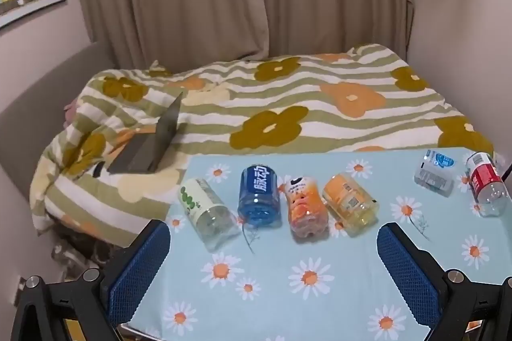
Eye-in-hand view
Someone sharing the camera's viewpoint is told to glance toward the yellow cup at 351,203. With 12 o'clock straight ahead, should they glance nearer 3 o'clock or 9 o'clock? Format: JSON
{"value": "3 o'clock"}
Supposing the image were spun a quarter turn twice, would the orange cup at 305,207 lie to the right or left of the white-blue cup at 435,171? Format: JSON
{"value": "right"}
Would sliding the white-blue cup at 435,171 a little leftward in the image bring it nearer to the green-label cup at 205,206? Format: JSON
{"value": "yes"}
Hooking the yellow cup at 351,203 and towing it rightward across the picture would take it which way, away from the centre or toward the centre? Format: JSON
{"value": "away from the centre"}
If you flipped this picture across its horizontal axis, on which side of the green-label cup at 205,206 would the orange cup at 305,207 be: left or right? Format: JSON
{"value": "right"}
